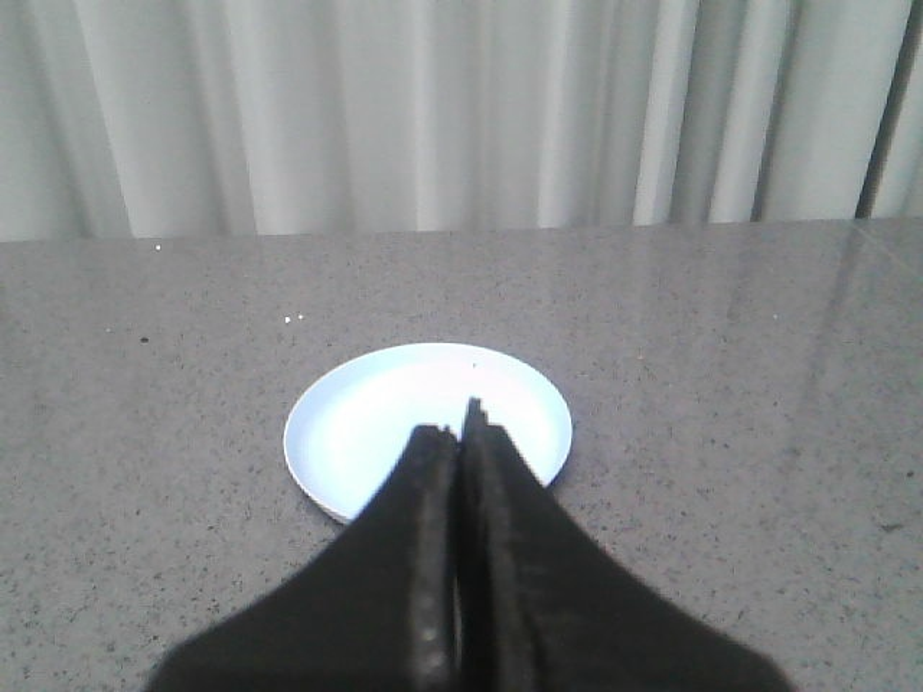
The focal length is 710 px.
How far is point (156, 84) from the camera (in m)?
0.69
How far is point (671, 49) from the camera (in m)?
0.69
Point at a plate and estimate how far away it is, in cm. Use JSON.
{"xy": [354, 418], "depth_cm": 49.1}
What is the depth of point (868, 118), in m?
0.73
